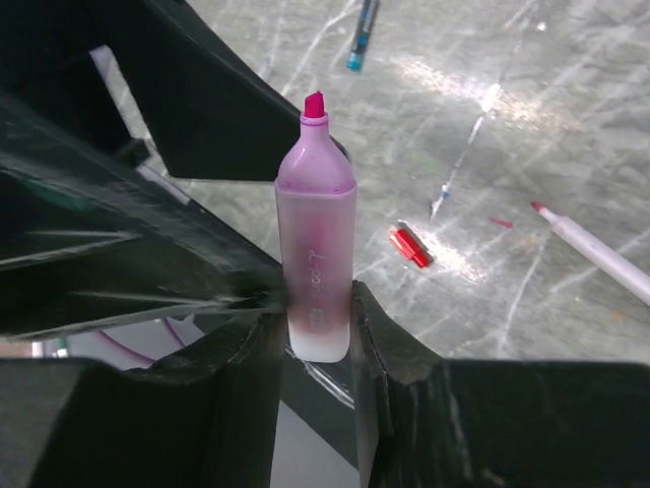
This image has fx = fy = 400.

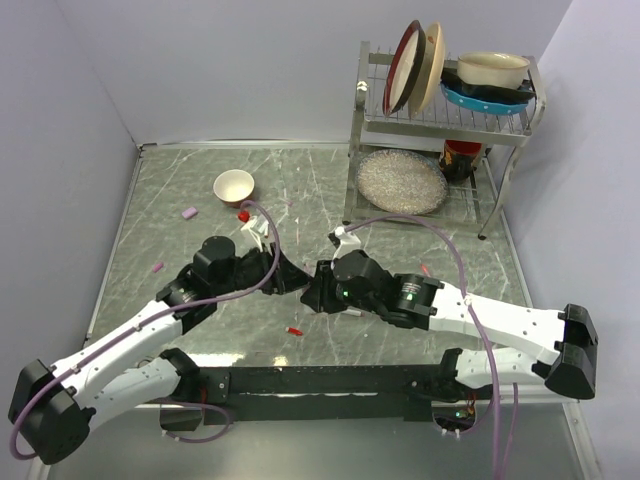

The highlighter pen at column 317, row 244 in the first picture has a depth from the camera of 12.0 centimetres.
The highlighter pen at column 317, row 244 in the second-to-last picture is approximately 2.3 centimetres in width.
